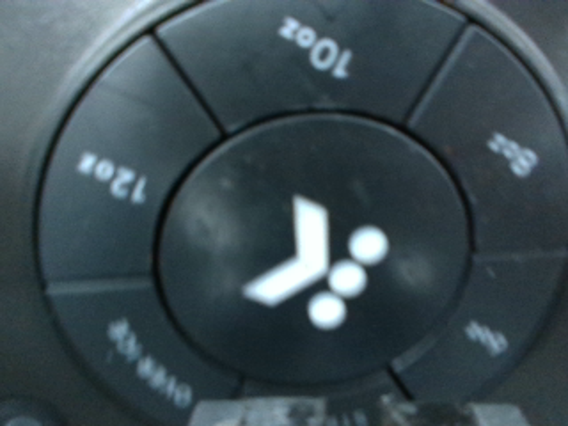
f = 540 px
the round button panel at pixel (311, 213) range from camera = 0.064 meters
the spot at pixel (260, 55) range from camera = 0.056 meters
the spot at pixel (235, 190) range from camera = 0.062 meters
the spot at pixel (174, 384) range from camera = 0.072 meters
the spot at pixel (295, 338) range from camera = 0.071 meters
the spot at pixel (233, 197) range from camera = 0.062 meters
